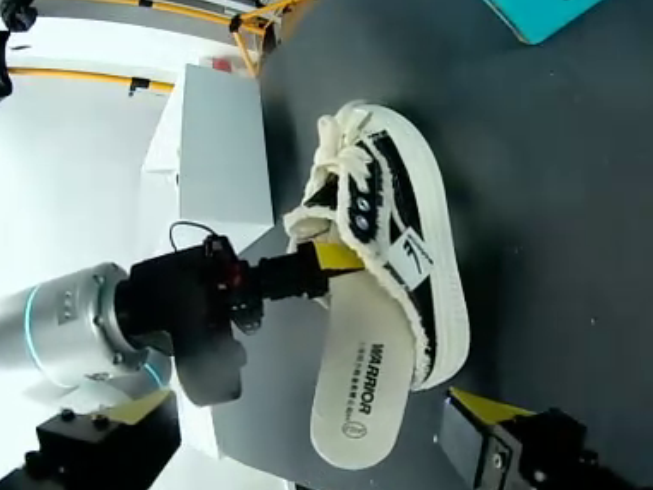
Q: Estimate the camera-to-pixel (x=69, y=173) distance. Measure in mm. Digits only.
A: 1414
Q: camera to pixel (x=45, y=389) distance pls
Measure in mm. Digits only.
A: 228
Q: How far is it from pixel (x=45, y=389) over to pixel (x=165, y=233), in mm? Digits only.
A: 535
